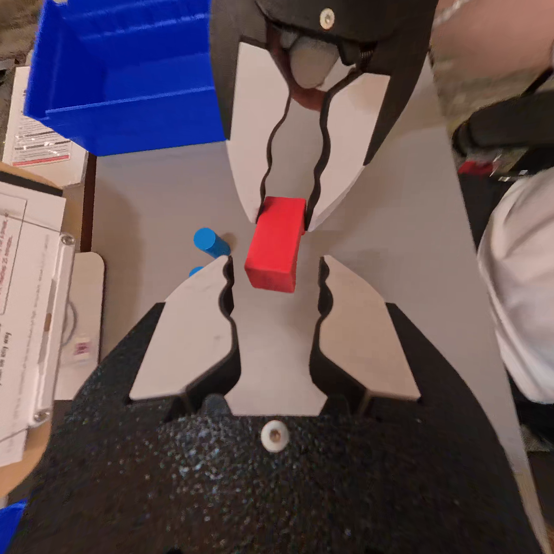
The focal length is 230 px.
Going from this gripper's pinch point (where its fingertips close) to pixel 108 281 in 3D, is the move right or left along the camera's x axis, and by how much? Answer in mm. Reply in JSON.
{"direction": "left", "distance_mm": 273}

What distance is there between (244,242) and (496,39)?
0.34 meters

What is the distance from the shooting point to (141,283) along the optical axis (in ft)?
1.21

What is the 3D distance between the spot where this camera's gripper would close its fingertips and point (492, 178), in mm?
480

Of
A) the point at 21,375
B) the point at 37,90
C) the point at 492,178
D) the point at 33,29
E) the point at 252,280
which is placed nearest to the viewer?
the point at 252,280

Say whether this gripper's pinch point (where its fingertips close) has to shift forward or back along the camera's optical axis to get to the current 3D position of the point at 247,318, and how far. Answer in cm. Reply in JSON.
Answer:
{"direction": "forward", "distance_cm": 19.4}

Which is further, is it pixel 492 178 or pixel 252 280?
pixel 492 178

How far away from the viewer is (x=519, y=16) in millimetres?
204

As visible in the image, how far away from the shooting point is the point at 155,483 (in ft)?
0.14

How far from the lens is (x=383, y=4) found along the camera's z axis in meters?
0.09

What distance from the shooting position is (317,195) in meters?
0.15

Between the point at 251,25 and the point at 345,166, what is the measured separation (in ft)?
0.25

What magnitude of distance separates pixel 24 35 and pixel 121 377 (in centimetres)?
279.5

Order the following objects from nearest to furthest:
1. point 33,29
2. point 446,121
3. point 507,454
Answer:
1. point 507,454
2. point 446,121
3. point 33,29

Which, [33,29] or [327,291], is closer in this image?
[327,291]

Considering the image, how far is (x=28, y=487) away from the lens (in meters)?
0.34

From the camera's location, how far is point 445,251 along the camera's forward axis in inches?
12.46

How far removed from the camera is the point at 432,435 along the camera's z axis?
0.05 metres

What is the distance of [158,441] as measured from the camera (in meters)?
0.05

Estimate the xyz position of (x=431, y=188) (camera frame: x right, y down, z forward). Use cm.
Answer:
(22.2, -12.7, 33.4)

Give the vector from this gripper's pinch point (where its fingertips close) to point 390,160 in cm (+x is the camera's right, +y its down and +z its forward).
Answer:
(17.1, -16.5, 20.6)

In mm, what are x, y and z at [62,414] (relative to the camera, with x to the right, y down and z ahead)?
(-322, 206, 349)

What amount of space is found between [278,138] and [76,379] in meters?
0.49

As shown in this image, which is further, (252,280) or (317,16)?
(252,280)

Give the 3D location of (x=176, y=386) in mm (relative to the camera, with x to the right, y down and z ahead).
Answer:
(-27, 29, 62)

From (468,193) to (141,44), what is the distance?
24.94 inches

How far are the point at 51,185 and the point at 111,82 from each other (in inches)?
12.22
